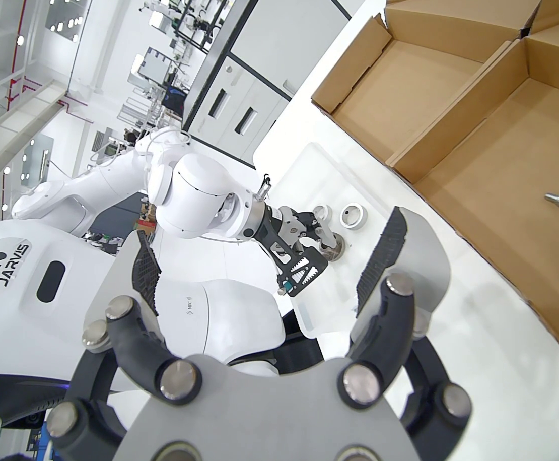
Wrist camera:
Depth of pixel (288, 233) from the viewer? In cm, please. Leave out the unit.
38.1
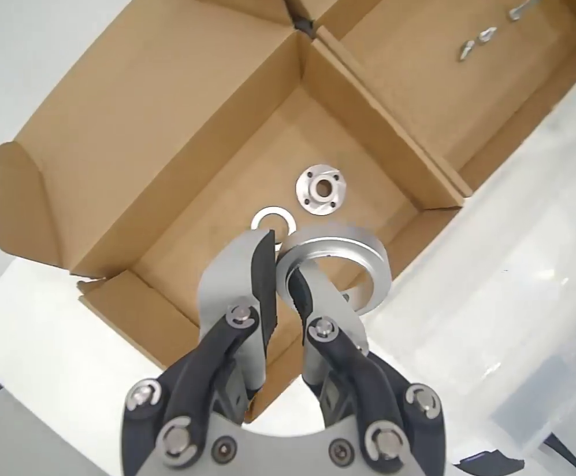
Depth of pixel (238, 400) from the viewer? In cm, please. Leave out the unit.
8.4
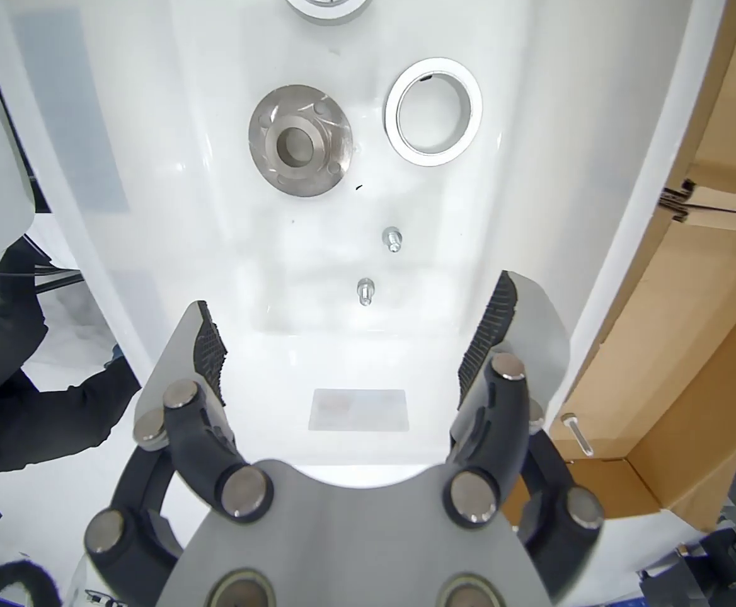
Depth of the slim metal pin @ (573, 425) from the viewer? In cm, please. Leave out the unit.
30.3
